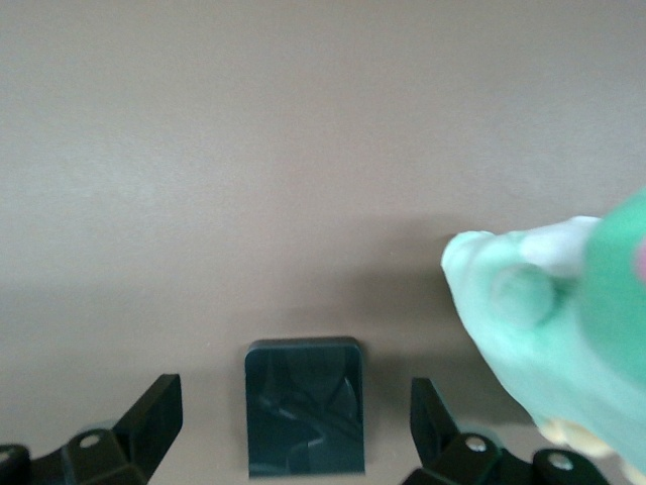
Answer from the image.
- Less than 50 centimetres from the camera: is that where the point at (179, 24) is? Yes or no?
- Yes.
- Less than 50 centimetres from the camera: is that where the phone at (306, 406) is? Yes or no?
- Yes.
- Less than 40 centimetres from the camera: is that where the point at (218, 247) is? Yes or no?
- Yes.
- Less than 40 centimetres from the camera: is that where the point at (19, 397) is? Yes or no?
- Yes.
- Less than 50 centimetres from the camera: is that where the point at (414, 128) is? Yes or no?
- Yes.
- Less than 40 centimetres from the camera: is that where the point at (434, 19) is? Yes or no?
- Yes.
